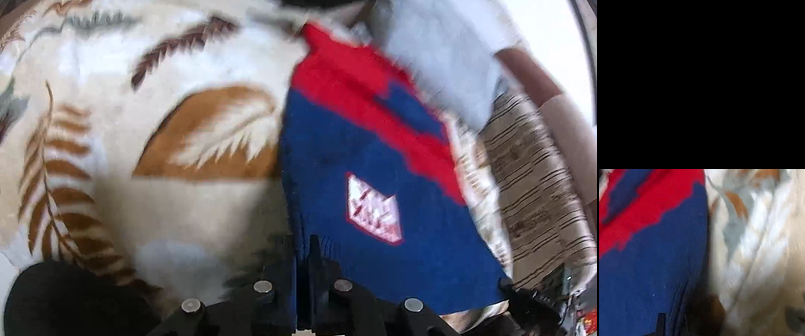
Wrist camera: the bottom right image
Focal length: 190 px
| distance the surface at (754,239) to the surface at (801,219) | 48 millimeters |
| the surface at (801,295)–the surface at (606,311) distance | 280 millimeters |
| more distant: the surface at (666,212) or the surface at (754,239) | the surface at (666,212) |
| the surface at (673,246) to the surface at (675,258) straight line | 18 millimeters |
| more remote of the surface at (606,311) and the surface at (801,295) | the surface at (606,311) |
